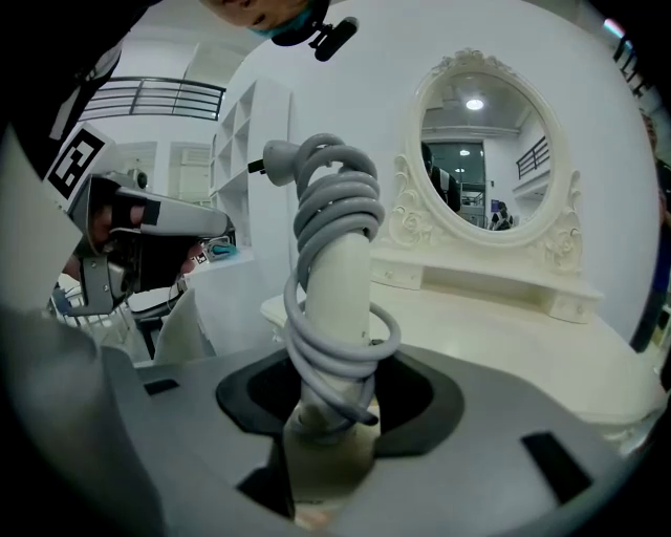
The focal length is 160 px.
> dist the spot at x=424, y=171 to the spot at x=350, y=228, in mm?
499 millimeters.
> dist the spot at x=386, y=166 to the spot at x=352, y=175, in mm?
544 millimeters.
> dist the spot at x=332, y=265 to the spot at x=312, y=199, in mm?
38 millimeters.
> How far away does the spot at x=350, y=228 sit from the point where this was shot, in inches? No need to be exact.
3 inches.
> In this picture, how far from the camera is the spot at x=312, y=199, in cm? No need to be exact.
8 centimeters.
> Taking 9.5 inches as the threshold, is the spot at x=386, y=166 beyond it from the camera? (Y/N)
Y.
